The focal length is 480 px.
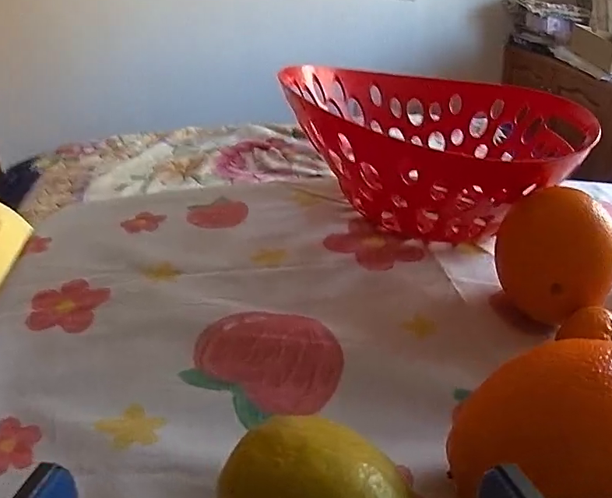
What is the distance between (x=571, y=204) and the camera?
24.4 centimetres

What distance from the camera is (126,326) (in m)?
0.257

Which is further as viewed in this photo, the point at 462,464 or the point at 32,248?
the point at 32,248

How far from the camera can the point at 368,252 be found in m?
0.328

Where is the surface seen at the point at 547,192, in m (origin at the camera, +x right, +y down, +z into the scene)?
(0.141, -0.038, 0.255)

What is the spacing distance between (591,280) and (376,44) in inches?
80.47

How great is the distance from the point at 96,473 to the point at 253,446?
0.294 ft

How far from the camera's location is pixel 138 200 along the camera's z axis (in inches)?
15.79

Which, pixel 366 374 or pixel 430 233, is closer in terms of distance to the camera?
pixel 366 374

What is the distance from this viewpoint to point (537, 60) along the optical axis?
187.9 cm

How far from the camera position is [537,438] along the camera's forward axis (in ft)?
0.415

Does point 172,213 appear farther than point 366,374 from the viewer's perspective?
Yes

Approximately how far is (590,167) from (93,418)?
1962 mm

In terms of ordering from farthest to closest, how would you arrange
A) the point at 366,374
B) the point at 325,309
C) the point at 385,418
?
the point at 325,309 → the point at 366,374 → the point at 385,418

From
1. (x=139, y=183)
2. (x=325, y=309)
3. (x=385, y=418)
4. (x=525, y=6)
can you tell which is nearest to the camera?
(x=385, y=418)

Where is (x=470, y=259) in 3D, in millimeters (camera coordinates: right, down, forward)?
(117, 4, 327)

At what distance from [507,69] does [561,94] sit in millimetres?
435

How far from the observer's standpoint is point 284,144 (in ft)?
4.136

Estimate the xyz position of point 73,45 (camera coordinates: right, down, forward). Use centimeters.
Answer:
(-97.0, -92.1, 176.6)

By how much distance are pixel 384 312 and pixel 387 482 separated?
150 millimetres

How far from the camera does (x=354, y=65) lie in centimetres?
207.6

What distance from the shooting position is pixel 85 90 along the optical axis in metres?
1.887

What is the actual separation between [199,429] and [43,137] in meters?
2.188
